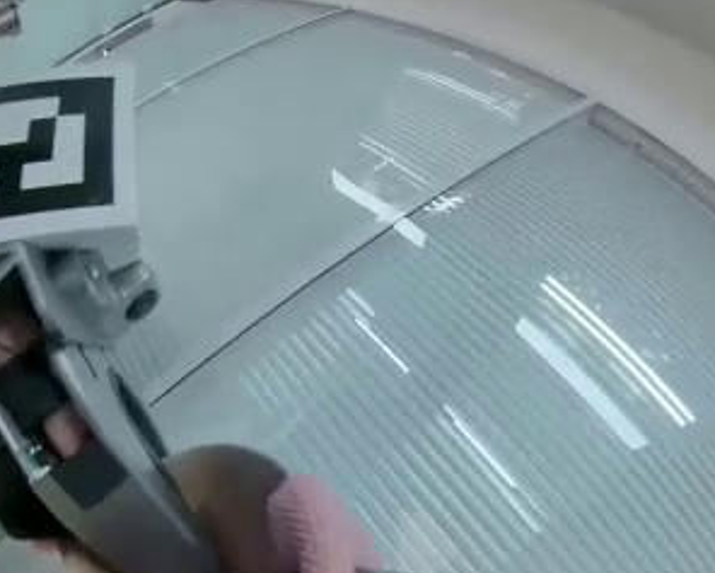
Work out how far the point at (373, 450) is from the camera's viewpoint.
Close to 48.1 centimeters.
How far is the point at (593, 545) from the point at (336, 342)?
approx 49.6 centimeters
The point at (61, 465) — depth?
8.0 centimeters from the camera.
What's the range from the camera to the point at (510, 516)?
The point at (510, 516) sits about 41.3 centimeters away.
